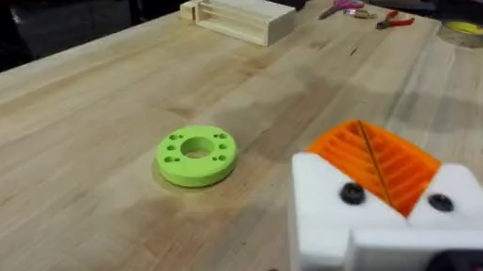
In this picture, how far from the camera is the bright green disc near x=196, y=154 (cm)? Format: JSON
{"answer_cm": 40.5}
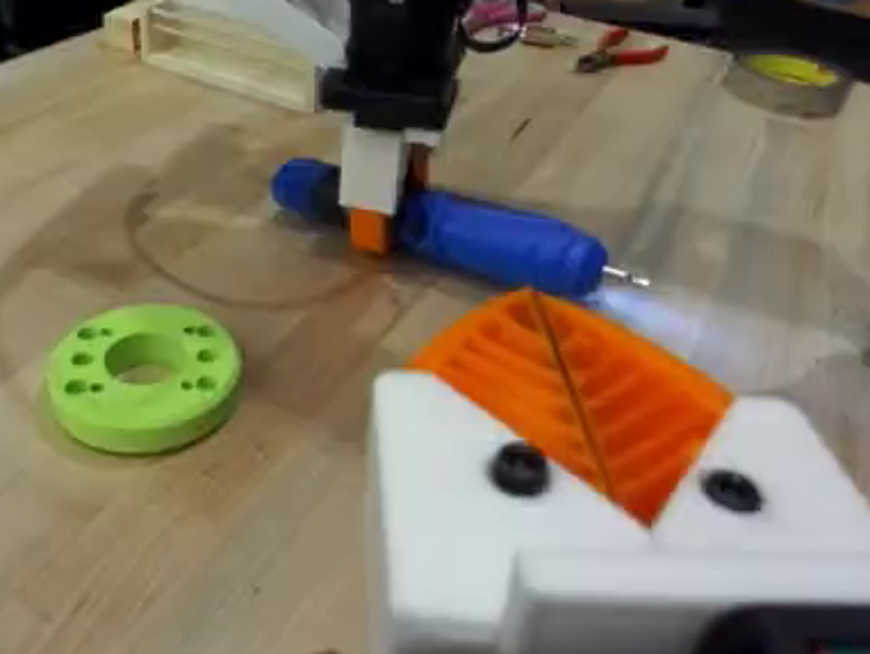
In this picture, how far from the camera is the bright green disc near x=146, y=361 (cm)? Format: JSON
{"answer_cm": 40.9}
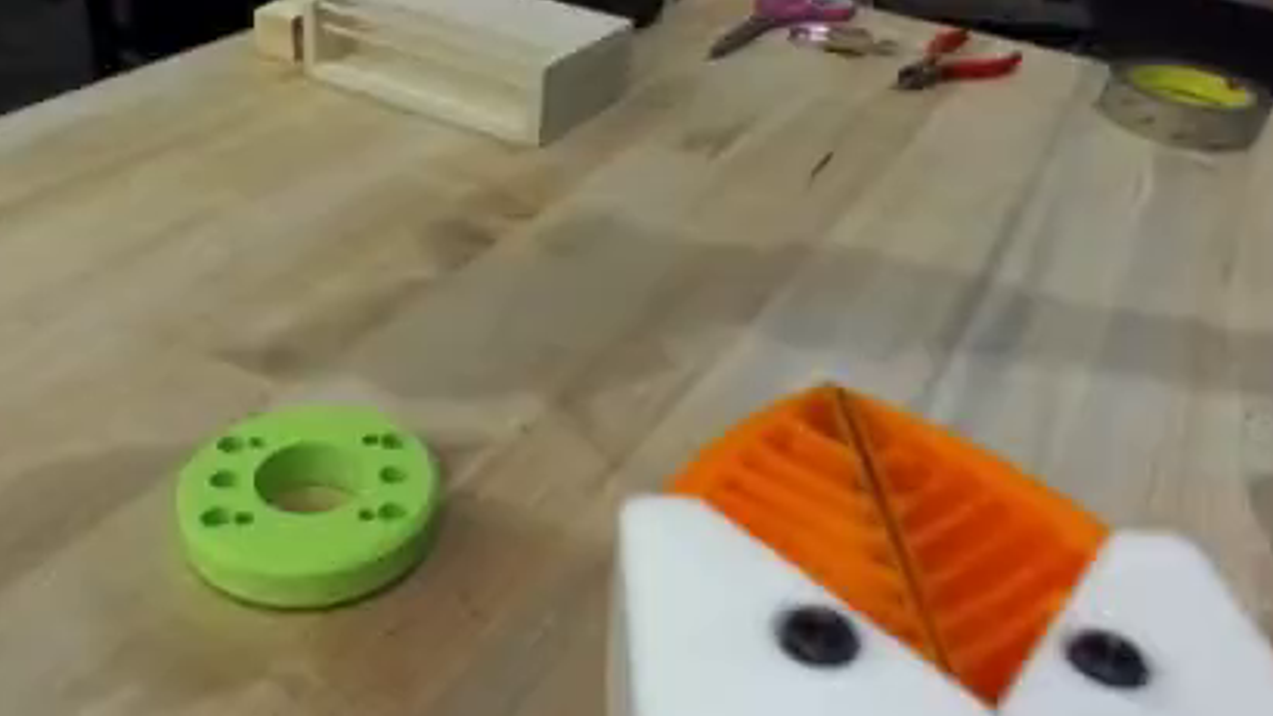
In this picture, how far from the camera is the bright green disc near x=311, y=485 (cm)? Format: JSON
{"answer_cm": 40.9}
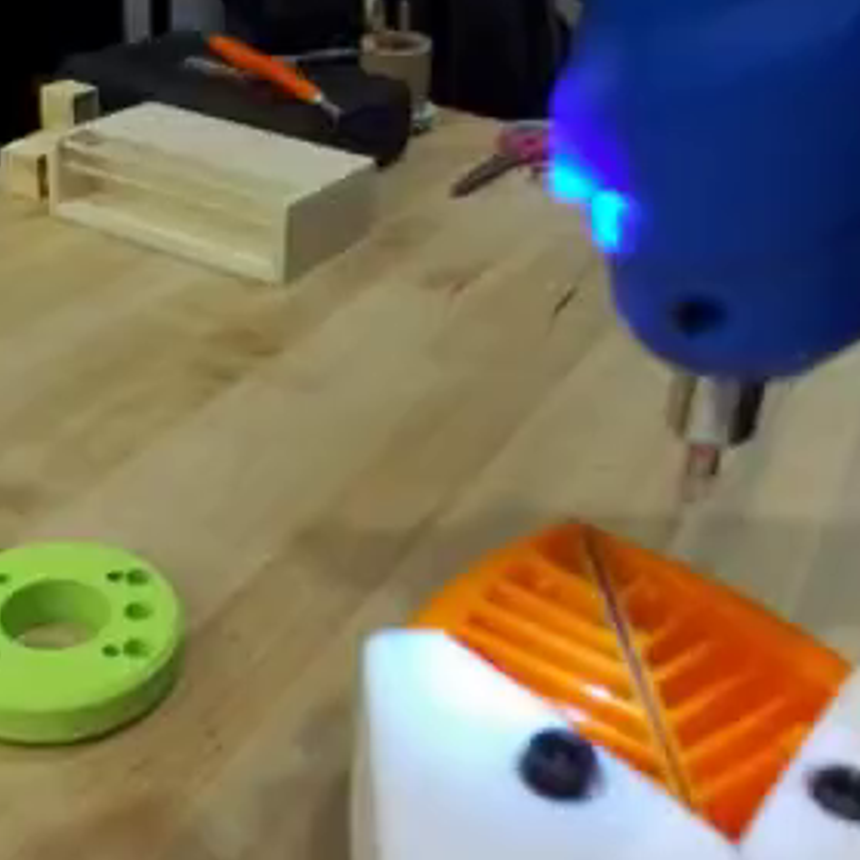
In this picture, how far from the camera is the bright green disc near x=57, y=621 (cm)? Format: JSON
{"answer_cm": 40.9}
